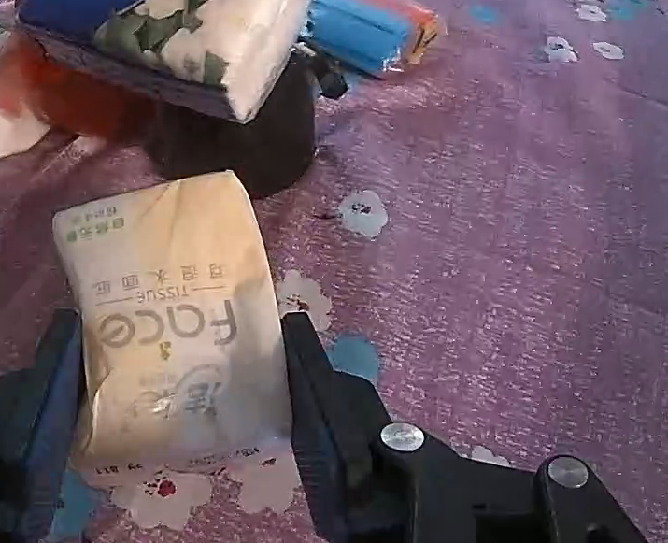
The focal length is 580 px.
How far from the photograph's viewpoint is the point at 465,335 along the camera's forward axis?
0.534 feet

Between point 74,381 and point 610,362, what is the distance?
144 mm

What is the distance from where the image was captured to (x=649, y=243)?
184 mm

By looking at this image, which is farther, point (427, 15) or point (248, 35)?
point (427, 15)

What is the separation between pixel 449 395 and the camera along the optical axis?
152 mm

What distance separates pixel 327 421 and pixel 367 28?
0.183 meters

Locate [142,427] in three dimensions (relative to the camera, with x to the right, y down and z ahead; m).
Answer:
(-0.035, 0.031, 0.105)

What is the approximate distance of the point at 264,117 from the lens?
6.61 inches

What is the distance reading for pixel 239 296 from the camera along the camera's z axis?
11.7cm

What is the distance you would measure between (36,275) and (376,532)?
14.0cm

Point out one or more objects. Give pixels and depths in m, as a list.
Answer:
- purple flowered tablecloth (510, 184): 0.198 m
- blue-and-white tissue pack (174, 7): 0.122 m
- dark container (239, 143): 0.173 m
- cream tissue pack (174, 325): 0.111 m

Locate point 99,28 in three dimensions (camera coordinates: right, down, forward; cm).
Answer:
(-5.7, -6.1, 12.5)

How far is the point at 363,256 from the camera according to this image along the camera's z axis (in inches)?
7.00

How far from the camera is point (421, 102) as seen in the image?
8.76 inches

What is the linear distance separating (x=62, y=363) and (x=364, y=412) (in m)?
0.054

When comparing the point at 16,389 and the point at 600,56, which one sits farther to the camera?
the point at 600,56

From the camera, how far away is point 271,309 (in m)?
0.117

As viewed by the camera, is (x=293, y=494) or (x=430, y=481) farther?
(x=293, y=494)
